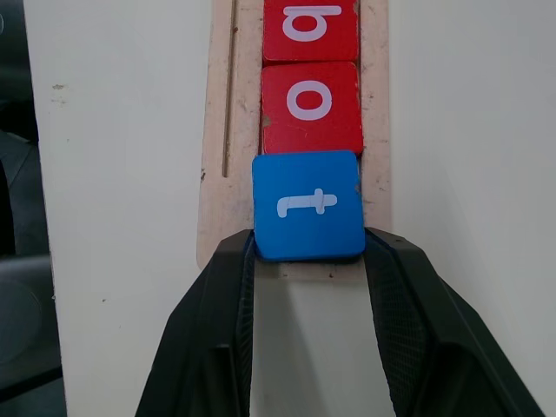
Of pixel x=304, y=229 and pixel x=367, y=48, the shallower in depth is pixel x=304, y=229.
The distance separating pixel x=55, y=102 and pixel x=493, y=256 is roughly 163mm.
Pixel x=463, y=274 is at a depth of 111mm.
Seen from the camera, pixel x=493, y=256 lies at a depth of 112mm.
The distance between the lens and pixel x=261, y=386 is 107mm.
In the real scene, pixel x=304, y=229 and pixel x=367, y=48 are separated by 69mm, point to point.
